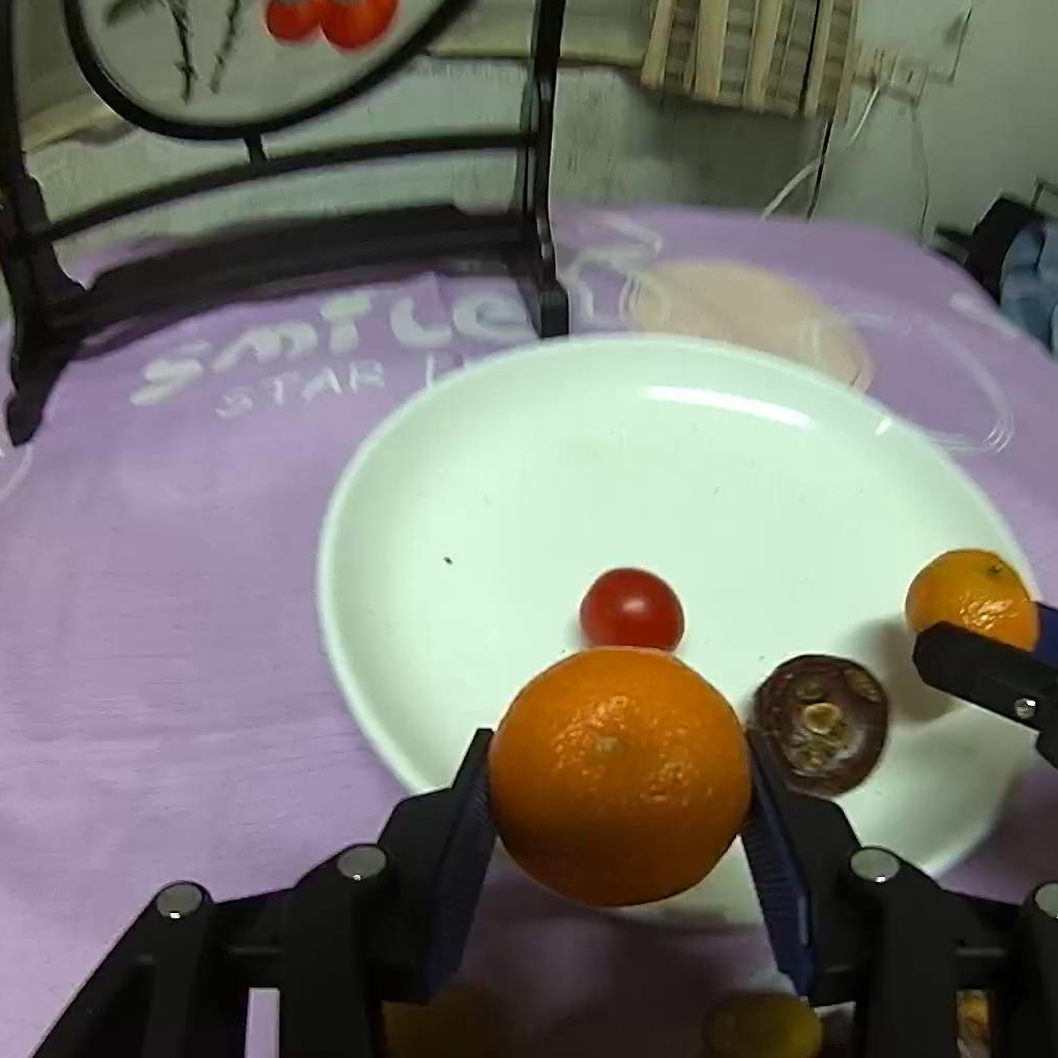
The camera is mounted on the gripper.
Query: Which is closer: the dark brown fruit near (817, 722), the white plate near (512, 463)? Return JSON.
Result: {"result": "dark brown fruit"}
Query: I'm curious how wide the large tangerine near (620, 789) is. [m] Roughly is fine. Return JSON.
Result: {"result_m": 0.04}
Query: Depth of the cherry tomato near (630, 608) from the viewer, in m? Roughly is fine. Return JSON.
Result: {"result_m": 0.18}
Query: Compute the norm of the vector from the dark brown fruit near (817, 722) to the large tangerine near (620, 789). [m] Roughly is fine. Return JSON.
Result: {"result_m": 0.09}
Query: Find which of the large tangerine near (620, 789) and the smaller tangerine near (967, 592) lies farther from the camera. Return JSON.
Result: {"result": "smaller tangerine"}
